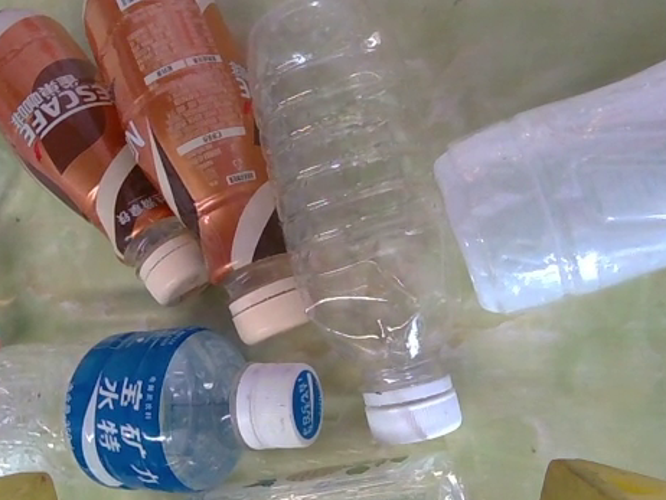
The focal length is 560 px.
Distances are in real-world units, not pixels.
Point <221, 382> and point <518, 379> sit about 0.11 meters from each other.
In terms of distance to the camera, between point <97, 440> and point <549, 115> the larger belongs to point <97, 440>.
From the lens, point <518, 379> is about 0.20 meters away.
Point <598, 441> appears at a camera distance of 0.19 meters.
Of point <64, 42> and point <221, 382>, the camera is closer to point <221, 382>.
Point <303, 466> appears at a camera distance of 0.23 meters.
